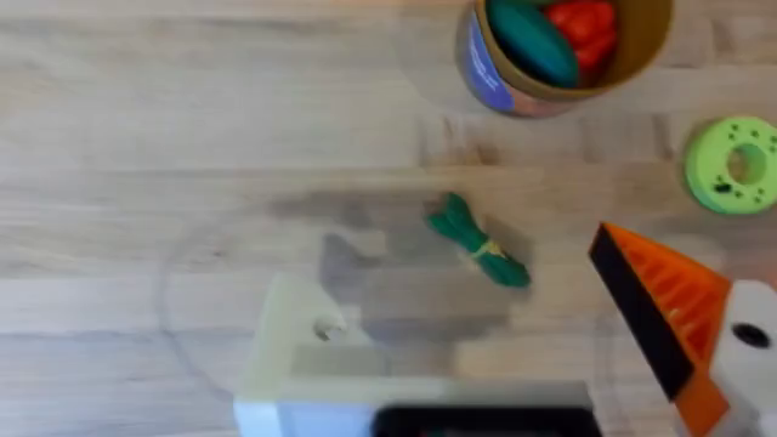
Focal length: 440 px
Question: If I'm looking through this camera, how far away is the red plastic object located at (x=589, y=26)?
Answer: 34.4 cm

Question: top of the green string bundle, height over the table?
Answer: 2.6 cm

